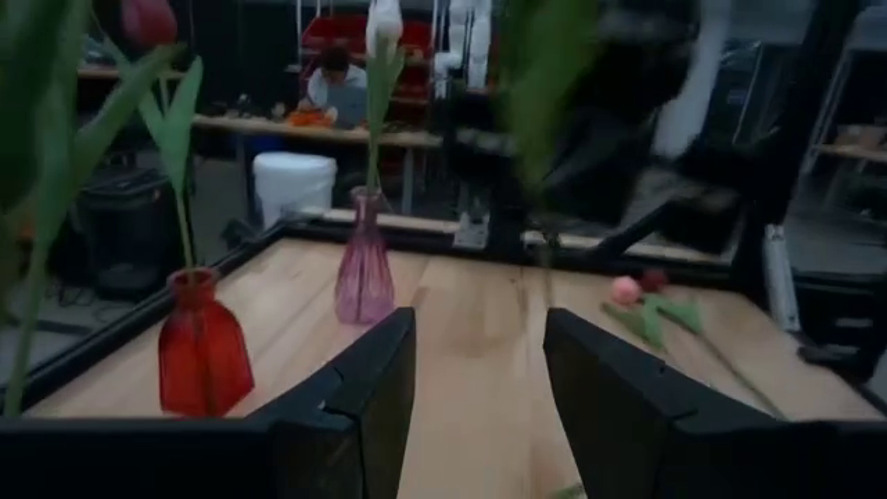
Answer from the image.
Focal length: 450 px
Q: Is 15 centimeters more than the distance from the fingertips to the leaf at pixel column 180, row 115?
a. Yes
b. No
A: b
